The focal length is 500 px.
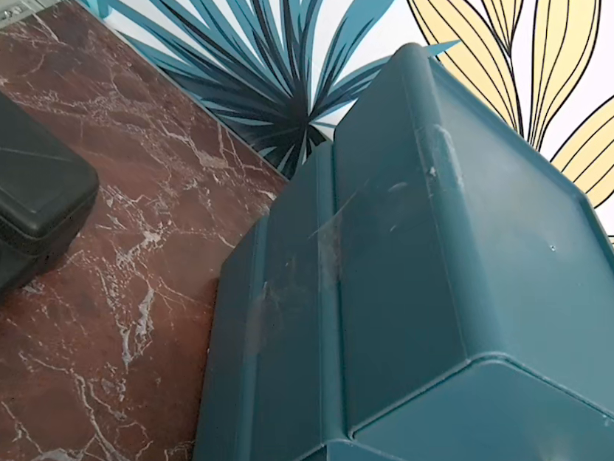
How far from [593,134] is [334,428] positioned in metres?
0.465

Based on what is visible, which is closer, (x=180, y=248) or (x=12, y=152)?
(x=12, y=152)

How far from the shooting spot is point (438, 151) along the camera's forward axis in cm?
22.9

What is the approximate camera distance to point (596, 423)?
0.188 meters

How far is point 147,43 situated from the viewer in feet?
1.863

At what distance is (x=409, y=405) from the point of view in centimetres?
17.5

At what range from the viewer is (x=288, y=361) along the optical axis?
0.249m

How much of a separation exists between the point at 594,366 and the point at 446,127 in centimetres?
11.8

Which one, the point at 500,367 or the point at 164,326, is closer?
the point at 500,367

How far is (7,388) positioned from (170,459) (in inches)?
4.08

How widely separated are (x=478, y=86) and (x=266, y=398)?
1.308ft

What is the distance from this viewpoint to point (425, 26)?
0.512 metres

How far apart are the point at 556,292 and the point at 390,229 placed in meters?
0.080

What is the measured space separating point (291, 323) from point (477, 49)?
14.43 inches

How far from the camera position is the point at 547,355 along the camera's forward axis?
0.591 feet

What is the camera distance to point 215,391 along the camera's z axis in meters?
0.312

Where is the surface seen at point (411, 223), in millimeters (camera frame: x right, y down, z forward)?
(44, -1, 215)

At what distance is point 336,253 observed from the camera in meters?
0.259

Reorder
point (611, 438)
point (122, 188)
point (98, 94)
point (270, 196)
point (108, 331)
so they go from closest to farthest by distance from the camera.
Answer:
point (611, 438)
point (108, 331)
point (122, 188)
point (98, 94)
point (270, 196)

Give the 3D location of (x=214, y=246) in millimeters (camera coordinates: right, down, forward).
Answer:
(-83, 15, 439)

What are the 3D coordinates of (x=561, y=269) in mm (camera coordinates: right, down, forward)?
(127, 20, 252)

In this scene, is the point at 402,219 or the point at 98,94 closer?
the point at 402,219

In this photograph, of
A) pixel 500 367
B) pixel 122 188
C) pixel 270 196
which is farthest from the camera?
pixel 270 196
